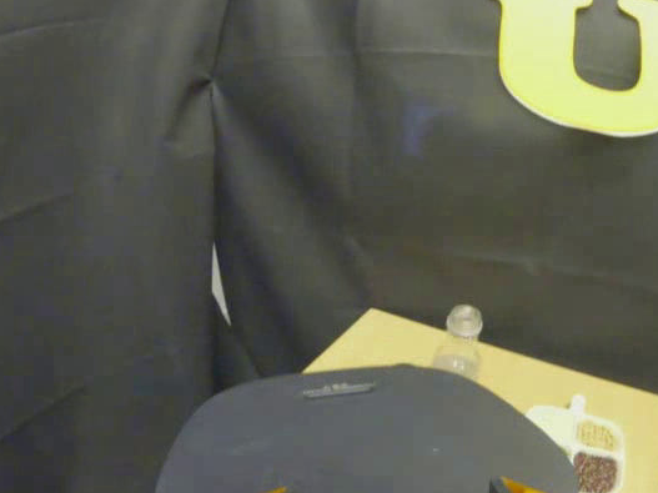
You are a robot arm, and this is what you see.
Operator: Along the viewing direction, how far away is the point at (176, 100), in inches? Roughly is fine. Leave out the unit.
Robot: 29
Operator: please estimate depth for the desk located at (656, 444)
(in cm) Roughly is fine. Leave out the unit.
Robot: 40
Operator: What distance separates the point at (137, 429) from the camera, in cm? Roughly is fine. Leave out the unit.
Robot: 76
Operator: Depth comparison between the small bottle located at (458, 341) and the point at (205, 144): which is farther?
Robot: point at (205, 144)
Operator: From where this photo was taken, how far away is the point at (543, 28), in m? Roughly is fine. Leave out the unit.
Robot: 0.49
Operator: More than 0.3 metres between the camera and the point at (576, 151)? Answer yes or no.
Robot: Yes.
